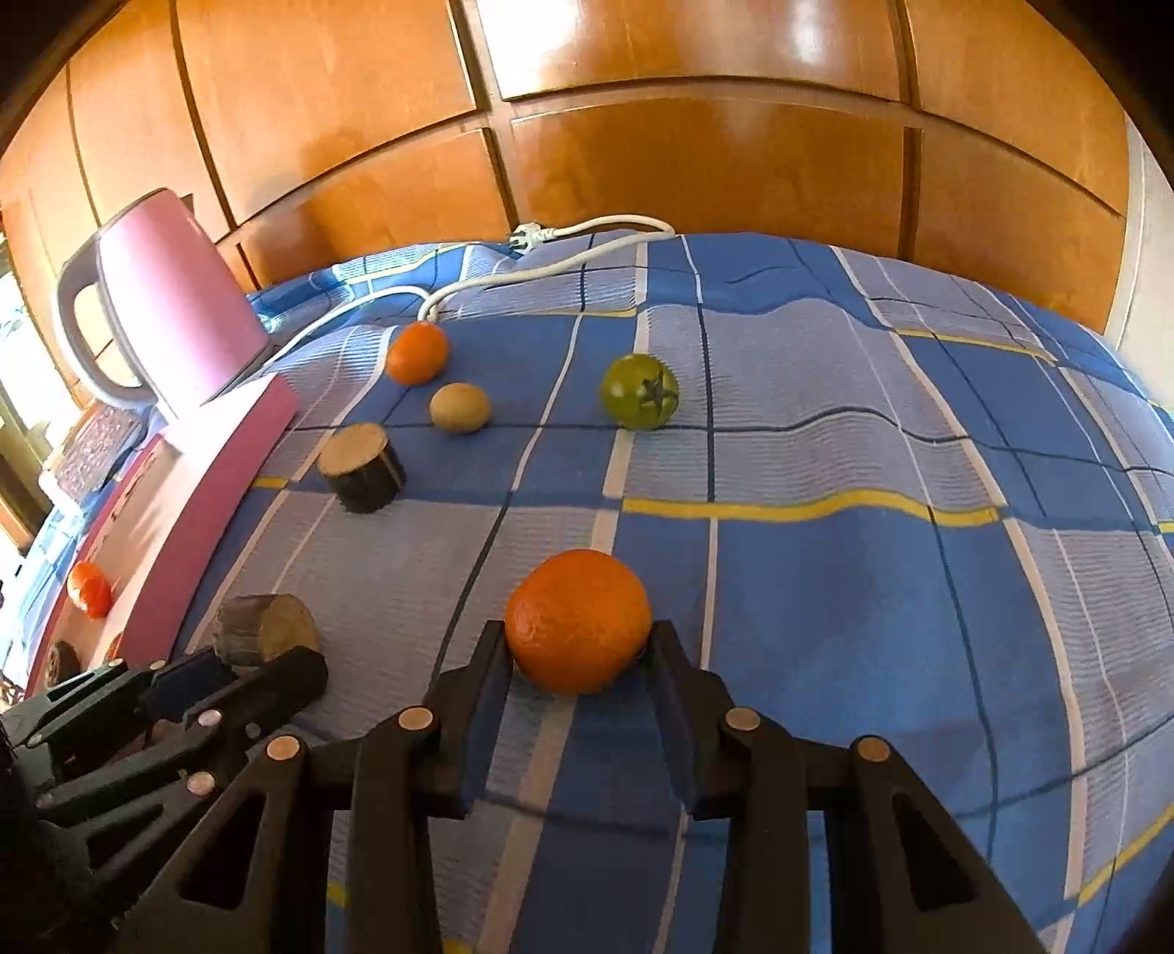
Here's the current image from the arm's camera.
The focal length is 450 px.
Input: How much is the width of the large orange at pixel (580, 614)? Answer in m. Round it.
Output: 0.04 m
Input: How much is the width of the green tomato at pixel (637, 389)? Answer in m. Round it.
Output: 0.03 m
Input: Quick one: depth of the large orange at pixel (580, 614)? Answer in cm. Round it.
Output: 10 cm
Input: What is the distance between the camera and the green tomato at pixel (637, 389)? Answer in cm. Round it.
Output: 18 cm
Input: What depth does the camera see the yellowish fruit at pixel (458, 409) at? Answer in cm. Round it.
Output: 20 cm
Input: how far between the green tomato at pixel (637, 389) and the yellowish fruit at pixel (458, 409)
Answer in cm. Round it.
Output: 8 cm
